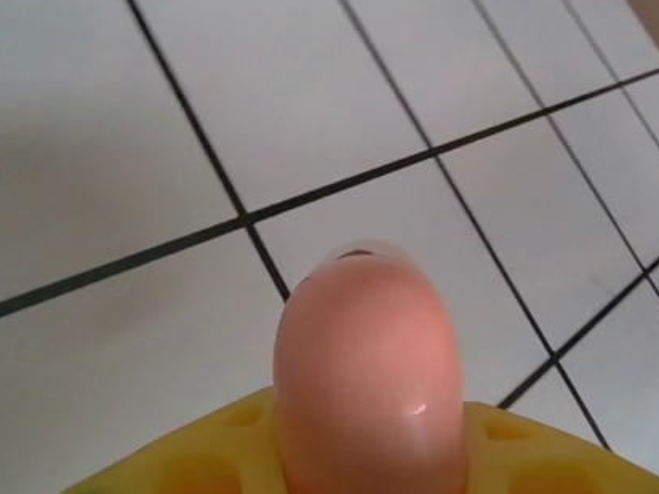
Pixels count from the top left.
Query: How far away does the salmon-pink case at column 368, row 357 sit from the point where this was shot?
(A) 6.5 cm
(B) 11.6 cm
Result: A
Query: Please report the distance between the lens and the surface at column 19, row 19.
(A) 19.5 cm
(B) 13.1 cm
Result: A
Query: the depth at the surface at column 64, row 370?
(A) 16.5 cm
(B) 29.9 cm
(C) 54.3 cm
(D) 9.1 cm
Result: A
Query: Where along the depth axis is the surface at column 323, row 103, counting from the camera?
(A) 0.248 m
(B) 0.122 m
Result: A
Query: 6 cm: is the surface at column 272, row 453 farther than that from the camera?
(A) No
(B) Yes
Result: B
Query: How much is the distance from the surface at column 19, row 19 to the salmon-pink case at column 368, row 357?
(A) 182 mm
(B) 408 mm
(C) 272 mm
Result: A
